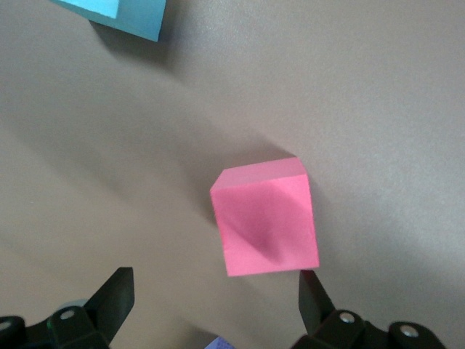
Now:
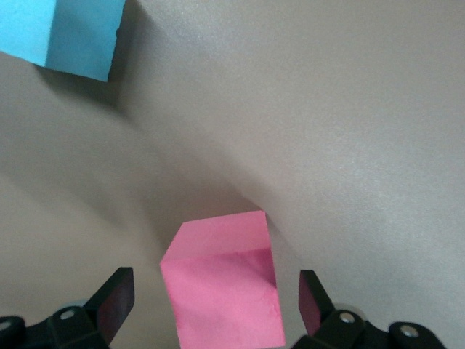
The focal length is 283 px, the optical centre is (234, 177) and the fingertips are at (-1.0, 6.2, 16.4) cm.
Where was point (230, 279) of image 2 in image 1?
[270, 205]
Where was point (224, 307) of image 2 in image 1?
[264, 229]
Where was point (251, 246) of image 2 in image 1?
[289, 176]
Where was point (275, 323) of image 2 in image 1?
[310, 245]
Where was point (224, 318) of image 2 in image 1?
[265, 239]
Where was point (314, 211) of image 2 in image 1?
[345, 157]
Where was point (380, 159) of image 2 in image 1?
[409, 106]
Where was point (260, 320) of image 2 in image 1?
[297, 242]
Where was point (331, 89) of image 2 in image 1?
[363, 40]
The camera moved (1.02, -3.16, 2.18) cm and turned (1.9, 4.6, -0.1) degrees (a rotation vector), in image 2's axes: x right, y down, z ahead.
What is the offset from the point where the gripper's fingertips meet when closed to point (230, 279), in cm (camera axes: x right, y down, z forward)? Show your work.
Same point in image 1: (270, 205)
Lens distortion: small
Without the rotation = (270, 205) rotated by (-1.9, -4.6, 0.1) degrees = (247, 214)
Parallax in y = 214 - 279 = -65 px
Pixels from centre = 214 - 177 = 37 px
Depth = (focal length * move down - pixels from centre * move ahead) / parallax = (283 * (-3.16) - 37 * 2.18) / (-65) = (-894.28 - 80.66) / (-65) = -974.94 / (-65) = 15.0 cm
Right of the camera = (x - centre x) * depth / focal length = (230 - 234) * 15.0 / 283 = -0.2 cm
Down from the camera = (y - centre y) * depth / focal length = (279 - 177) * 15.0 / 283 = 5.4 cm
From the fingertips = (right, down, depth) - fingertips = (-0.2, 5.4, 15.0) - (-1.0, 6.2, 16.4) = (0.8, -0.8, -1.4) cm
Would the fingertips close on that exact spot? yes
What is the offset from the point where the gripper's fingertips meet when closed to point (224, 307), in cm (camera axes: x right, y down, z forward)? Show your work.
Same point in image 1: (264, 229)
Lens distortion: small
Without the rotation = (264, 229) rotated by (-1.9, -4.6, 0.1) degrees = (241, 239)
Parallax in y = 239 - 307 = -68 px
Pixels from centre = 239 - 177 = 62 px
Depth = (focal length * move down - pixels from centre * move ahead) / parallax = (283 * (-3.16) - 62 * 2.18) / (-68) = (-894.28 - 135.16) / (-68) = -1029.44 / (-68) = 15.1 cm
Right of the camera = (x - centre x) * depth / focal length = (224 - 234) * 15.1 / 283 = -0.5 cm
Down from the camera = (y - centre y) * depth / focal length = (307 - 177) * 15.1 / 283 = 6.9 cm
From the fingertips = (right, down, depth) - fingertips = (-0.5, 6.9, 15.1) - (-1.0, 6.2, 16.4) = (0.5, 0.7, -1.3) cm
Would the fingertips close on that exact spot? yes
